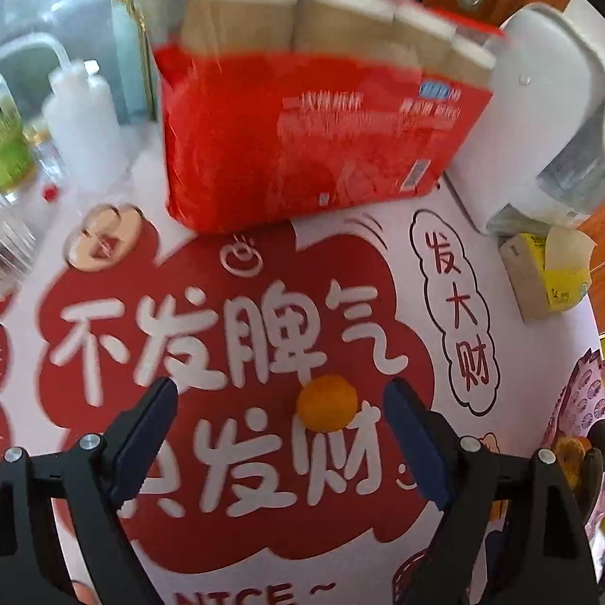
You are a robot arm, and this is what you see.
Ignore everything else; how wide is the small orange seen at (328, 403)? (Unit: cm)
Around 4.0 cm, I'd say.
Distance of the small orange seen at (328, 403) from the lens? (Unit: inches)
About 6.9 in.
